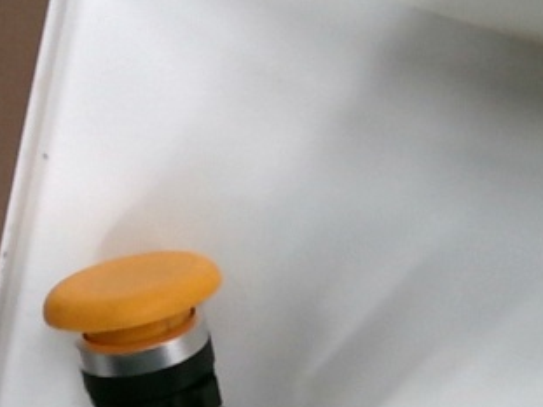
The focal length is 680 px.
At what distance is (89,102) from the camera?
15.9 centimetres

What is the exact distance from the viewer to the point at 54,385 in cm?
16.6

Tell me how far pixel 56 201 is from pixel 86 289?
0.084 feet

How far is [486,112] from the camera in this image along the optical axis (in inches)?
7.10

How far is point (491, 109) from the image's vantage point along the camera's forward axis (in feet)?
0.59

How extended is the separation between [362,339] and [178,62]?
8.9 centimetres

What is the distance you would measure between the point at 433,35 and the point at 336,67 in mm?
25

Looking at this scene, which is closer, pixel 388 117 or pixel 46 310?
pixel 46 310

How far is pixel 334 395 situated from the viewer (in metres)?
0.19

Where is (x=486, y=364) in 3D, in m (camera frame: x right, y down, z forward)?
(0.062, 0.047, 0.198)

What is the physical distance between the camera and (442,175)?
0.18m

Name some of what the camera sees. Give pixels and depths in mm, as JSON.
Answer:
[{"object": "tiny push button", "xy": [151, 397], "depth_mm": 146}]

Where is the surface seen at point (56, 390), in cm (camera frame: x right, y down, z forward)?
(-5.5, 4.8, 16.6)

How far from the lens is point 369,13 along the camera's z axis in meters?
0.17

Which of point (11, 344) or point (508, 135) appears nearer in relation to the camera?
point (11, 344)

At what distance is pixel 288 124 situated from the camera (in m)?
0.17

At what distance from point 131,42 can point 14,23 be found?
0.22 metres

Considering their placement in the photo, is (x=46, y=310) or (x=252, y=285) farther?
(x=252, y=285)
